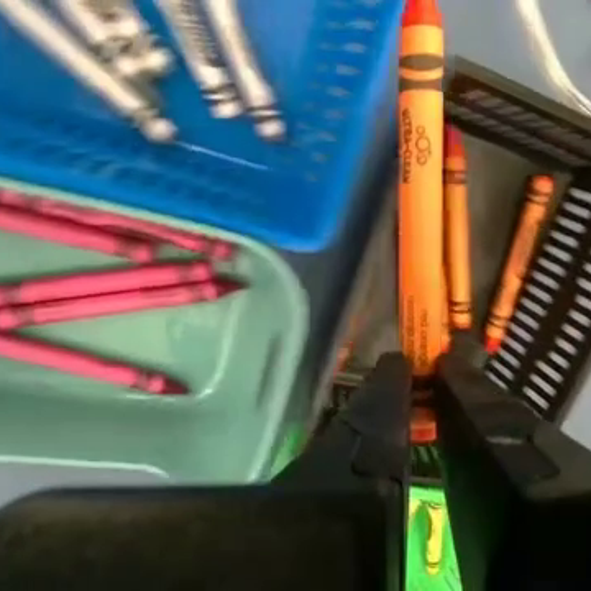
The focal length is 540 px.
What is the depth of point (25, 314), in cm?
19.4
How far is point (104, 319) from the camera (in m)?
0.210
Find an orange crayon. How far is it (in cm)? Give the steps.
Location: (542, 186)
Edge pixels: (491, 352), (544, 176)
Size in pixels = √((544 - 491)² + (352 - 176)²) = 184 px
Physical size ≈ 8.6 cm
Depth = focal length × physical size / size in pixels = 540 × 8.6 / 184 = 25.2 cm
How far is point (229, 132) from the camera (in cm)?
19.7
